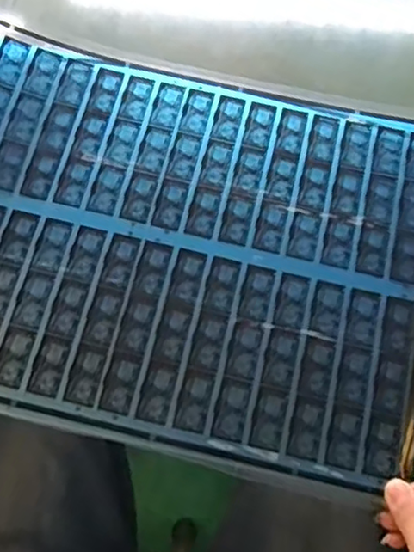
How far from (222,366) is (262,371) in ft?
0.10

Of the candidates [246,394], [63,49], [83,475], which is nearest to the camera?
[246,394]

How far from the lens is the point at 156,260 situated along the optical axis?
1.617 feet

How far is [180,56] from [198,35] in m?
0.03

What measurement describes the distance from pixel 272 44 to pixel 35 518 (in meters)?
0.45

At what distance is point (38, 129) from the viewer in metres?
0.51

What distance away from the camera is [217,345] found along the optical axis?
480 mm

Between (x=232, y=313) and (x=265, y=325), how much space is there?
0.085ft

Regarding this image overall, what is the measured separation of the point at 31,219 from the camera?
498mm

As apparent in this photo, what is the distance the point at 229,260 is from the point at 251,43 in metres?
0.20

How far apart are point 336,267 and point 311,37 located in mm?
214

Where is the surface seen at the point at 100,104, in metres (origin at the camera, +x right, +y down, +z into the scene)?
(-0.090, -0.145, 0.521)

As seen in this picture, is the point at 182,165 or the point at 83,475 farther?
the point at 83,475

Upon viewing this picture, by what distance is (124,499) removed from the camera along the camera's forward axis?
0.62 m

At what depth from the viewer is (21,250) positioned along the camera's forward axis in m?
0.49

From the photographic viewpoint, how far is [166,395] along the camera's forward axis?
0.47 metres

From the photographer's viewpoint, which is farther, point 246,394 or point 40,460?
point 40,460

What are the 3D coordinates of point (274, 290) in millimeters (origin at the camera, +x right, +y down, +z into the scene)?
(52, 9, 488)

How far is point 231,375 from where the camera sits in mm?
475

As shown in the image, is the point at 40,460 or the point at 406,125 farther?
the point at 40,460

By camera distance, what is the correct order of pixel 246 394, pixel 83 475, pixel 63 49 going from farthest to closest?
1. pixel 83 475
2. pixel 63 49
3. pixel 246 394

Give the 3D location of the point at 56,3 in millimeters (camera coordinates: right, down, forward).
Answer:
(-137, -247, 551)

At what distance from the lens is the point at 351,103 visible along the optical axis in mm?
528
